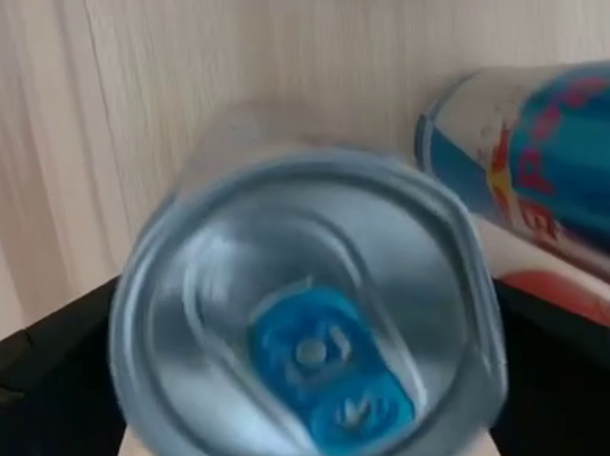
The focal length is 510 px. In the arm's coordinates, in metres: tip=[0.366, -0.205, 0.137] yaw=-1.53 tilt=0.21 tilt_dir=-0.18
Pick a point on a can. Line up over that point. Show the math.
Can: at (306, 332)
Going straight down, the gripper lands at: (304, 284)
Gap right in the image ≈ -0.005 m
Gap up in the image ≈ 0.005 m (measured parallel to the ground, though from here the point appears below the landing spot)
Image right, in the arm's axes = (cos(yaw), sin(yaw)) = (cos(-1.53), sin(-1.53)) = (0.041, -0.999)
Image up, in the arm's axes = (-sin(yaw), cos(yaw)) = (0.999, 0.041)
Move = gap right * image right + gap up * image up = -0.005 * (0.041, -0.999) + 0.005 * (0.999, 0.041) = (0.005, 0.005) m
New position = tip + move = (0.366, -0.205) + (0.005, 0.005) = (0.371, -0.200) m
Length of the move = sqrt(0.005^2 + 0.005^2) = 0.007 m
Already lined up (within 0.02 m)? 0.007 < 0.02, so yes
